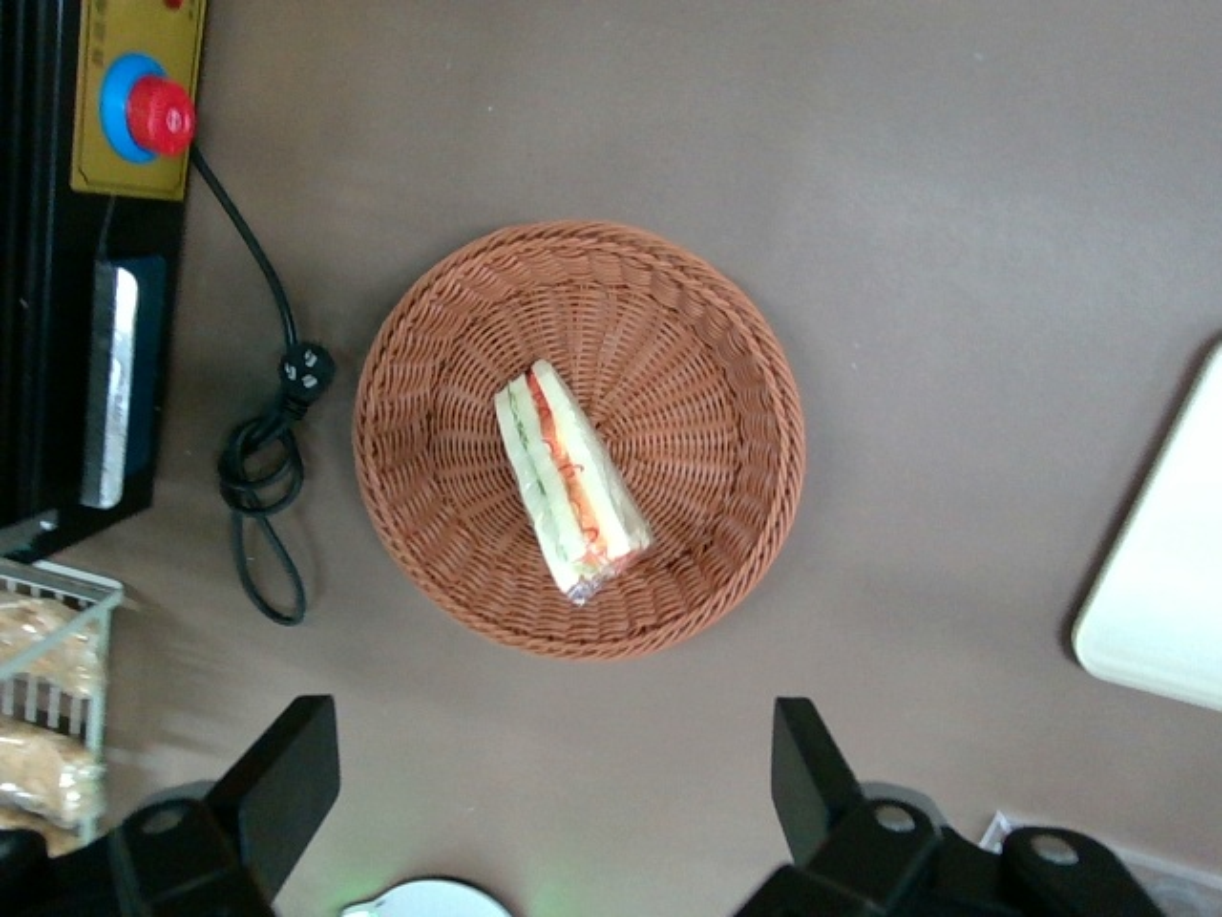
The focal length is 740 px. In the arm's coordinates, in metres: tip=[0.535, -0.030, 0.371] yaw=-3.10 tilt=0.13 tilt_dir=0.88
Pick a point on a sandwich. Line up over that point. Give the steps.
Sandwich: at (592, 530)
Spot straight below the gripper: (639, 411)
Gap right in the image ≈ -0.022 m
Gap up in the image ≈ -0.050 m
Image right, in the arm's axes = (cos(yaw), sin(yaw)) = (cos(-3.10), sin(-3.10)) = (-0.999, -0.042)
Image up, in the arm's axes = (-sin(yaw), cos(yaw)) = (0.042, -0.999)
Move = gap right × image right + gap up × image up = -0.022 × (-0.999, -0.042) + (-0.050) × (0.042, -0.999) = (0.020, 0.051) m
New position = tip + move = (0.535, -0.030) + (0.020, 0.051) = (0.555, 0.021) m
Distance to move = √(0.020² + 0.051²) = 0.055 m
Lined up to begin with (within 0.02 m)? 0.055 ≥ 0.02, so no
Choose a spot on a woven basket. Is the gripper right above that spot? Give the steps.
Woven basket: at (673, 363)
Spot straight below the gripper: (639, 411)
Gap right in the image ≈ 0.022 m
Gap up in the image ≈ 0.032 m
Image right, in the arm's axes = (cos(yaw), sin(yaw)) = (cos(-3.10), sin(-3.10)) = (-0.999, -0.042)
Image up, in the arm's axes = (-sin(yaw), cos(yaw)) = (0.042, -0.999)
Move = gap right × image right + gap up × image up = 0.022 × (-0.999, -0.042) + 0.032 × (0.042, -0.999) = (-0.021, -0.033) m
New position = tip + move = (0.535, -0.030) + (-0.021, -0.033) = (0.514, -0.063) m
Distance to move = √((-0.021)² + (-0.033)²) = 0.039 m
Lined up (within 0.02 m)? 0.039 ≥ 0.02, so no
